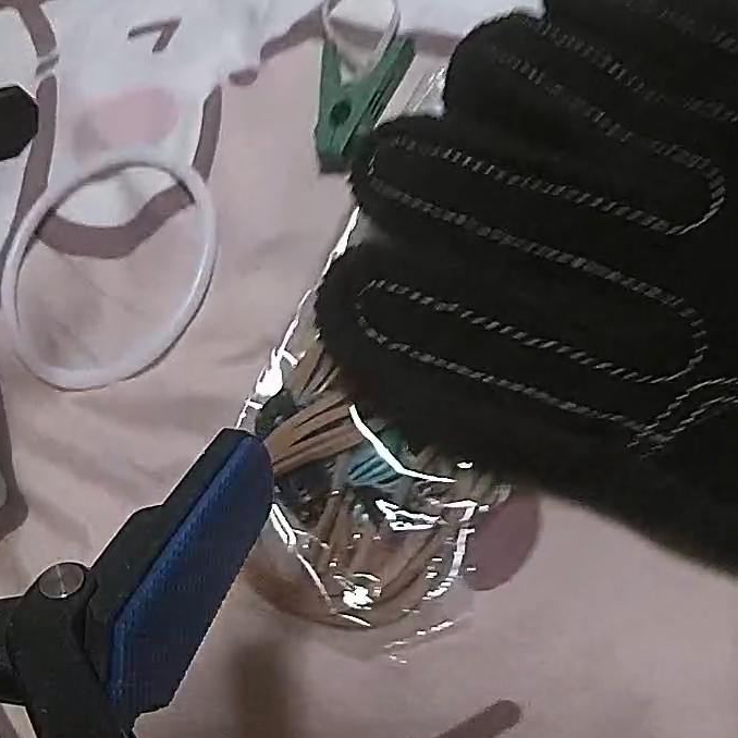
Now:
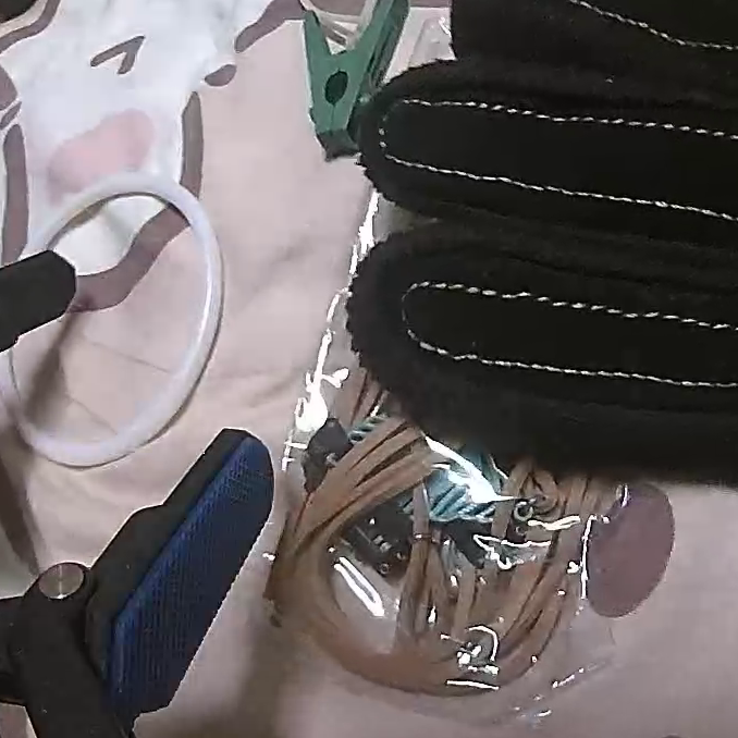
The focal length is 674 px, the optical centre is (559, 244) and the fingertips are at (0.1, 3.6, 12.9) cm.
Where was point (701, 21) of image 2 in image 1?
[643, 120]
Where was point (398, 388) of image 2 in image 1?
[344, 372]
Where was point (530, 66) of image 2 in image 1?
[497, 133]
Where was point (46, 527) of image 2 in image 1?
[23, 432]
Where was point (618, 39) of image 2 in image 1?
[571, 123]
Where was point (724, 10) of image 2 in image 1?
[664, 114]
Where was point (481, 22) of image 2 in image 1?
[466, 87]
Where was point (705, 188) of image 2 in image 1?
[618, 256]
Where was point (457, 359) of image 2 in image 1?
[396, 355]
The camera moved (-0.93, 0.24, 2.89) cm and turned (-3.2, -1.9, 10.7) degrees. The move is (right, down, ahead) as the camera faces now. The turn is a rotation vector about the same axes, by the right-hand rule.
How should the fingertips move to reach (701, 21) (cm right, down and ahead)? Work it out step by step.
In image 1: (643, 120)
Lens distortion: too large to triangulate
Estimated depth ≈ 11.9 cm
Right of the camera ≈ 2.7 cm
Down from the camera ≈ -4.2 cm
From the fingertips = (right, down, depth) - fingertips = (2.7, -4.2, 11.9) - (0.1, 3.6, 12.9) = (2.6, -7.8, -1.0) cm
Between the fingers? no
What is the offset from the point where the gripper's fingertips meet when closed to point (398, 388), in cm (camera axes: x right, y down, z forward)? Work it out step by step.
In image 1: (344, 372)
Lens distortion: too large to triangulate
Estimated depth ≈ 11.0 cm
Right of the camera = (x - centre x) · depth / focal length = (398 - 559) · 11.0 / 674 = -2.6 cm
Down from the camera = (y - centre y) · depth / focal length = (388 - 244) · 11.0 / 674 = 2.4 cm
From the fingertips = (right, down, depth) - fingertips = (-2.6, 2.4, 11.0) - (0.1, 3.6, 12.9) = (-2.7, -1.2, -1.9) cm
Between the fingers? maybe
